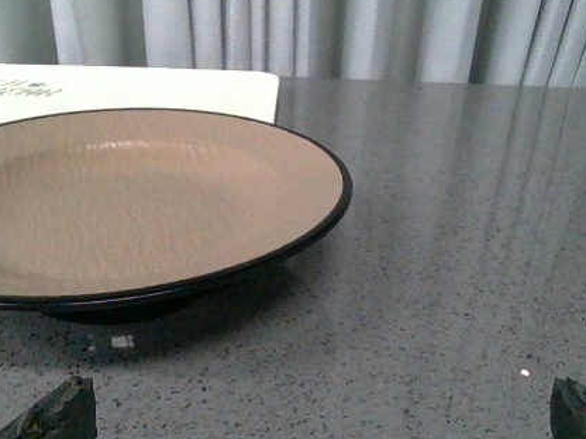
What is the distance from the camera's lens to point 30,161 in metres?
0.31

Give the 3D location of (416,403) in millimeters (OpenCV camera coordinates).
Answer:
(45, 68, 203)

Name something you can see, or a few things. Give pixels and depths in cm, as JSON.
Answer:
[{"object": "tray", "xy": [47, 99], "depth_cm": 57.4}, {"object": "plate", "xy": [97, 199], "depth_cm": 30.4}]

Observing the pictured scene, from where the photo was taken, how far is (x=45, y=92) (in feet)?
1.98

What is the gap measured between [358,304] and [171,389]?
0.322ft

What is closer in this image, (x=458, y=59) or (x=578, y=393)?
(x=578, y=393)

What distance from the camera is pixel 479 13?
2.269ft

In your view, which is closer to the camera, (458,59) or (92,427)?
(92,427)

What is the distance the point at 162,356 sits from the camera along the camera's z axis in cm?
21.9

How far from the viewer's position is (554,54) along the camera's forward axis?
70.6 cm

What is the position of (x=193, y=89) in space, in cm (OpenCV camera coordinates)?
(-10.8, -14.0, 61.4)

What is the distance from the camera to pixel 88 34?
699 mm

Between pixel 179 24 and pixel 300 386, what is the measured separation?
0.59m

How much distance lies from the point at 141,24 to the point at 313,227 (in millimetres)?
594

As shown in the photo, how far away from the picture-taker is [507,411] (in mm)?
202

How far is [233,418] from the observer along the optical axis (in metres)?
0.19

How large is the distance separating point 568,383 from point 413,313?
0.16 m

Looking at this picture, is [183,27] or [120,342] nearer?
[120,342]
